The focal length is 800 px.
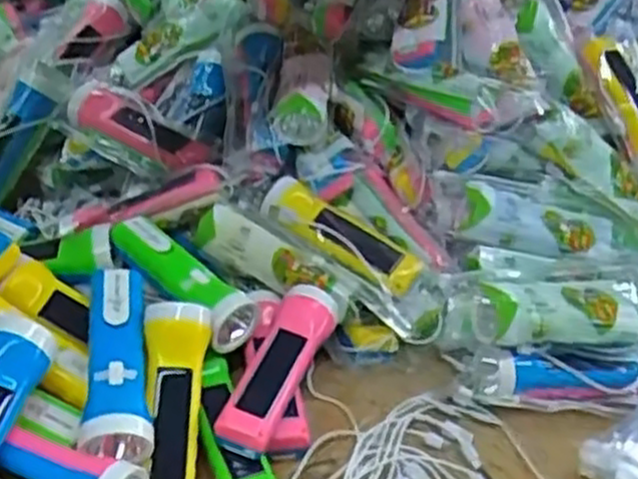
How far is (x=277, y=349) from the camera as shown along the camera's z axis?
0.68 m

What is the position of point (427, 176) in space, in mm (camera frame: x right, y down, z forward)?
(105, -61, 778)

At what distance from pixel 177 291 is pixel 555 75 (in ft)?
1.55

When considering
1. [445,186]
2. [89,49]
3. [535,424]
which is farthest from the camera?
[89,49]

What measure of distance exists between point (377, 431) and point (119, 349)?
8.97 inches

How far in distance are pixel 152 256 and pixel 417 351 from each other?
264 mm

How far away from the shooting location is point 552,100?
82.3 cm

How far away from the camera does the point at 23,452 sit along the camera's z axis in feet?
1.79

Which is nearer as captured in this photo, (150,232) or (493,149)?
(150,232)

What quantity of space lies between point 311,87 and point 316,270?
20.2 centimetres

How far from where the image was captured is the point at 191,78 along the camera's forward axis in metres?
0.90

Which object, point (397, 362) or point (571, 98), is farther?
point (571, 98)

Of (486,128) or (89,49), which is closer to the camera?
(486,128)

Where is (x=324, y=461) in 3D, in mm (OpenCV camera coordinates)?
(4, 186, 663)

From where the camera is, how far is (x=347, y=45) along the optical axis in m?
0.89

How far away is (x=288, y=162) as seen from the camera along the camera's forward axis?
84.2 centimetres

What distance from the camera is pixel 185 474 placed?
0.60 m

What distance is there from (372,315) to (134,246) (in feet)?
0.74

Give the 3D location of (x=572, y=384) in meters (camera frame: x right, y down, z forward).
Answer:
(0.232, 0.133, 0.734)

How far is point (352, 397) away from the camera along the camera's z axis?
2.359ft

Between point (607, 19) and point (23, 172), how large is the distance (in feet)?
2.35

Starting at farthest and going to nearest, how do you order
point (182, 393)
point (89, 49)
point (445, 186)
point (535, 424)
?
point (89, 49)
point (445, 186)
point (535, 424)
point (182, 393)

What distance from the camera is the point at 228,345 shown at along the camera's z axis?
684 mm
